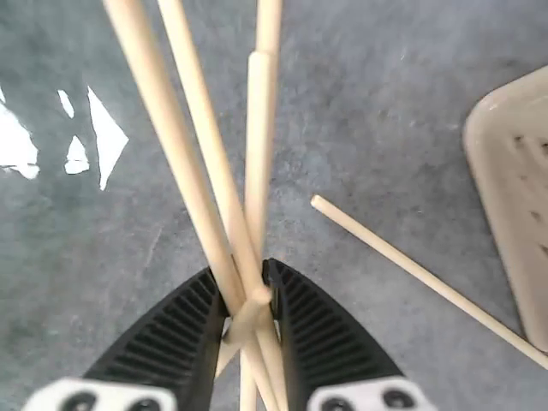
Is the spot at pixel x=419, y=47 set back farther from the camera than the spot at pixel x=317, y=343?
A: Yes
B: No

A: Yes

